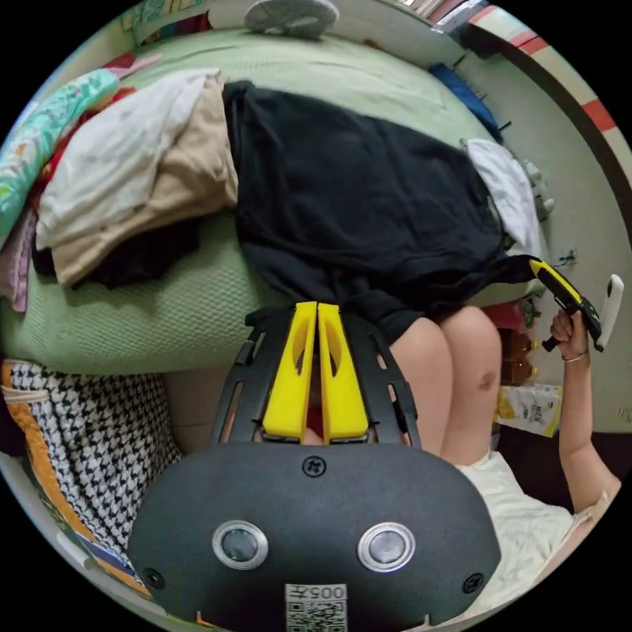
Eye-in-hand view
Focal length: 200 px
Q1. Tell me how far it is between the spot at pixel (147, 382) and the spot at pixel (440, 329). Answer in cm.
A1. 72.8 cm

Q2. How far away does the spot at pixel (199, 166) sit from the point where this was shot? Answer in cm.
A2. 13.8 cm

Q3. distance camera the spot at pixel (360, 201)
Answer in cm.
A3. 25.2 cm

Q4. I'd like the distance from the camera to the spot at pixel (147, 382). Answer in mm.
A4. 443 mm

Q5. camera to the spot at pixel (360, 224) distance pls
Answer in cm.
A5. 25.1 cm

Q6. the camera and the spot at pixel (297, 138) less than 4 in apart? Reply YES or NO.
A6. NO

